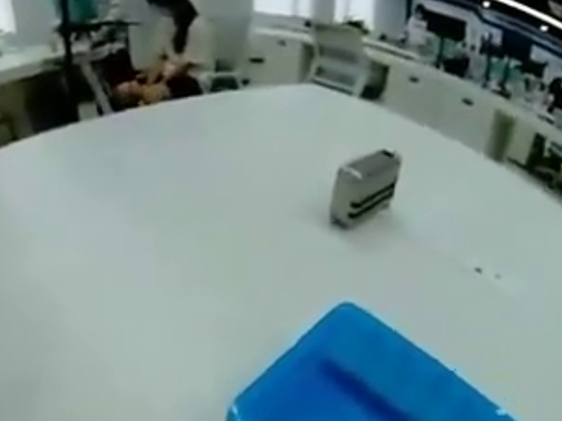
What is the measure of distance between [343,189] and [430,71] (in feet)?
7.70

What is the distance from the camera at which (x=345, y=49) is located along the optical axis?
2648 mm

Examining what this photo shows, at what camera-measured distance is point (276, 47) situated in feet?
9.85

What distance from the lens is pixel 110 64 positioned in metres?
2.11

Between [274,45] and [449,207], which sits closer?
[449,207]

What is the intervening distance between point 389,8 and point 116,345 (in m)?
6.50

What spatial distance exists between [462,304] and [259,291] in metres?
0.21

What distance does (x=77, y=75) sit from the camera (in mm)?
1880

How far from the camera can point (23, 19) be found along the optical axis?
2905mm

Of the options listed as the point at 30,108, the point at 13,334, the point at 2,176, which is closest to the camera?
the point at 13,334

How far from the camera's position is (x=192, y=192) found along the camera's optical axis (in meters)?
0.46

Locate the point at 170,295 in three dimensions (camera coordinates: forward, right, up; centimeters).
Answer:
(30.7, -9.0, -6.9)

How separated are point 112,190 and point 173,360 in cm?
26.9

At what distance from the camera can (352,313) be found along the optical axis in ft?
0.82

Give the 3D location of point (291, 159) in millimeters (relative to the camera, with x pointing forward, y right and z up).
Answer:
(594, 18, 77)

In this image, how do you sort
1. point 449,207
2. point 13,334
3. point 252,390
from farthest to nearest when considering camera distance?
1. point 449,207
2. point 13,334
3. point 252,390

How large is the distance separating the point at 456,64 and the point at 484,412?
5.30 m

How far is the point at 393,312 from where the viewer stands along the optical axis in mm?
338

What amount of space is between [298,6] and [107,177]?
5448 millimetres

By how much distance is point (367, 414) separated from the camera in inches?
9.40

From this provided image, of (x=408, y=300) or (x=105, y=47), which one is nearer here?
(x=408, y=300)

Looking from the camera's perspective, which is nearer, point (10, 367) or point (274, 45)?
point (10, 367)

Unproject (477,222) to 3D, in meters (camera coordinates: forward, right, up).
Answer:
(0.540, 0.296, 0.001)
